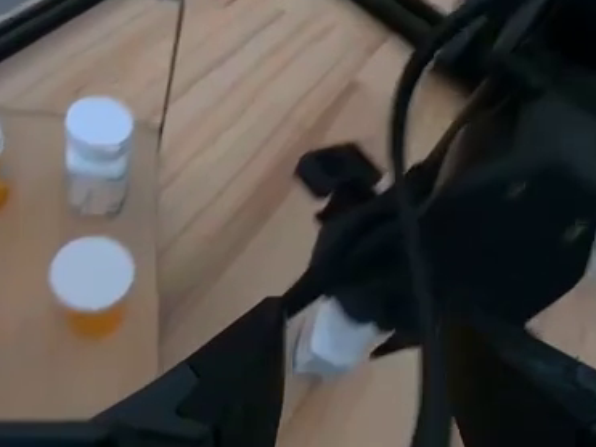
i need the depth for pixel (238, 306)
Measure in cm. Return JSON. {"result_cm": 43.7}
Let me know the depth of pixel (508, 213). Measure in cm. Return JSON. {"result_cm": 17.2}
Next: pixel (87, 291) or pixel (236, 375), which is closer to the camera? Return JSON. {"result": "pixel (236, 375)"}
